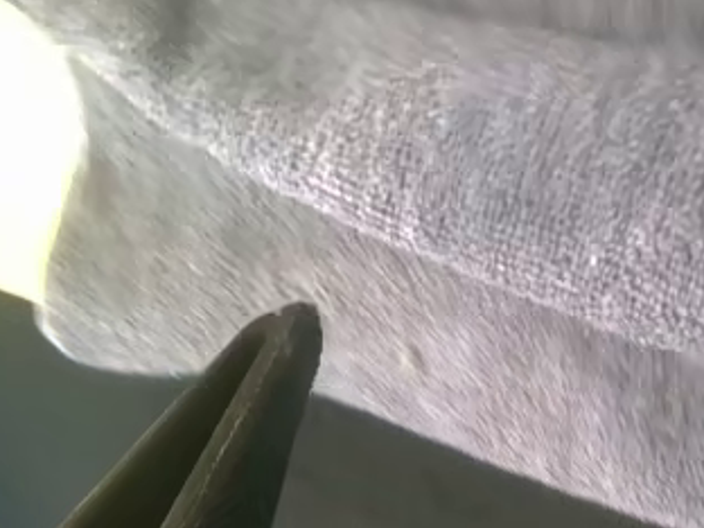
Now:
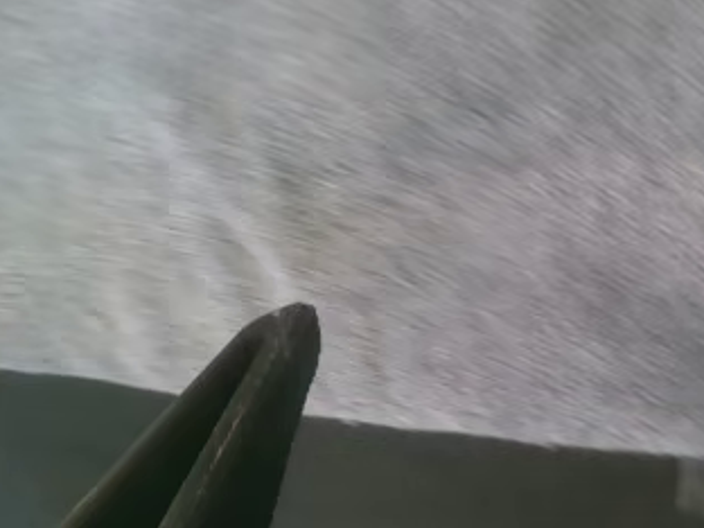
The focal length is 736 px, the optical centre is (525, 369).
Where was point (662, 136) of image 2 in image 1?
out of view
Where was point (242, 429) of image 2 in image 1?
on the gripper
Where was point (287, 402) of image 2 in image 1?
on the gripper
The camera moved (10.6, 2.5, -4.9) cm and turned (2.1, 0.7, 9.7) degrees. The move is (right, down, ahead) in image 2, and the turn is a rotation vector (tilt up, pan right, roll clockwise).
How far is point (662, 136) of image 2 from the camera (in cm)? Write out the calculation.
In image 1: out of view, so can't triangulate
Depth by eye ≈ 16.3 cm
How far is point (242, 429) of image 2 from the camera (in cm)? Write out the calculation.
In image 1: it moves with the camera, so can't triangulate
Depth by eye ≈ 9.6 cm
